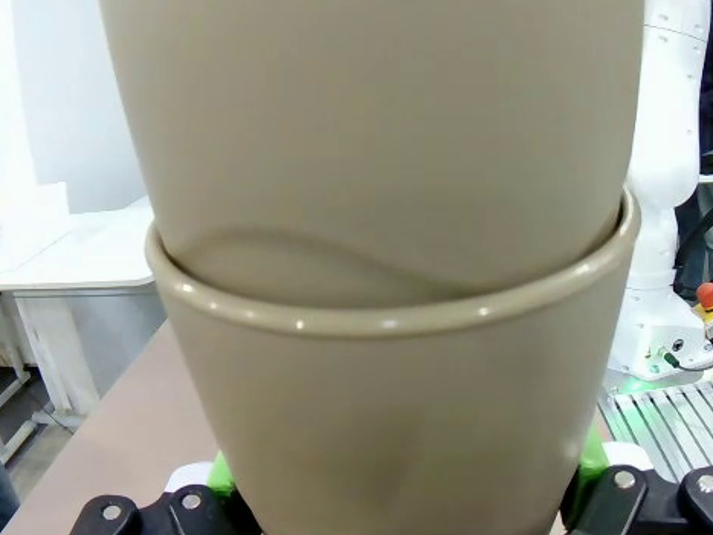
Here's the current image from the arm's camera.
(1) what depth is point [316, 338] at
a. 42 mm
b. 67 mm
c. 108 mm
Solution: b.
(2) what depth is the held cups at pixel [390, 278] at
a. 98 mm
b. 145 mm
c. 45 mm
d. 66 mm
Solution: d.
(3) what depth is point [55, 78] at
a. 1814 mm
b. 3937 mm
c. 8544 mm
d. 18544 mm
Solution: a.
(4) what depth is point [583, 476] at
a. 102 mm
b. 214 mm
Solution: a.
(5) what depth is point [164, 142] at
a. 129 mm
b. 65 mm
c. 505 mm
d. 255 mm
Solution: b.
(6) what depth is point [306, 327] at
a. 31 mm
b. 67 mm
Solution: b.
